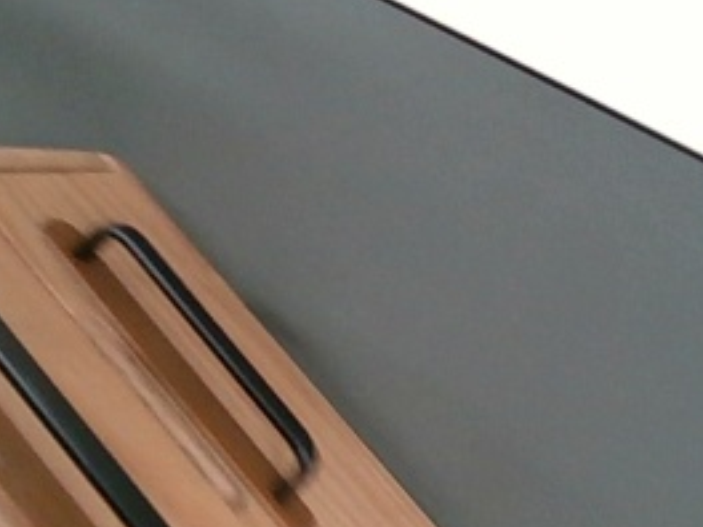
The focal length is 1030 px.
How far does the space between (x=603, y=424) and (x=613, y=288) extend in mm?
77

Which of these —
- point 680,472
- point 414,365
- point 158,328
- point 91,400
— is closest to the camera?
point 91,400

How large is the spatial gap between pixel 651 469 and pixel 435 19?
280 mm

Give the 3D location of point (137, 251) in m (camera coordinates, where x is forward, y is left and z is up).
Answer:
(0.527, 0.109, 0.006)

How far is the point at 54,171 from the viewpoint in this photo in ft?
1.84

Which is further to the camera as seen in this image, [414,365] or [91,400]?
[414,365]

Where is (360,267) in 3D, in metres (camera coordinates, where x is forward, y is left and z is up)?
(0.611, -0.006, -0.003)

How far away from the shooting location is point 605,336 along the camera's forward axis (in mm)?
570

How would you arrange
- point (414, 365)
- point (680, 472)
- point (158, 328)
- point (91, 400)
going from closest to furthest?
point (91, 400), point (158, 328), point (680, 472), point (414, 365)

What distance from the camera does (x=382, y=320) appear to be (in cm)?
61.0

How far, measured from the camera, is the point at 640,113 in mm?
550

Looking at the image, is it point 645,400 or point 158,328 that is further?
point 645,400

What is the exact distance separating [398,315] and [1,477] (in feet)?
0.97

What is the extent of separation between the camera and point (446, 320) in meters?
0.60

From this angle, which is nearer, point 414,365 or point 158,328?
point 158,328

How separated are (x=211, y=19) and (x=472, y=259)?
21.4 centimetres

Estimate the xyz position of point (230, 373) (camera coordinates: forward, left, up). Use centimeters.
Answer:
(53.6, 6.3, -5.8)

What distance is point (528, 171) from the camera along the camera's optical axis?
1.886ft

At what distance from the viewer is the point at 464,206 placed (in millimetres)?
588

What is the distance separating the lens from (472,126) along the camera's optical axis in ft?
1.91

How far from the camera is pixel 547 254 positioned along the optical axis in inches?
22.68

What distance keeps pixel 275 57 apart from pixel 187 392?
0.22 m

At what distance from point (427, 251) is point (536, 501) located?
0.16 metres
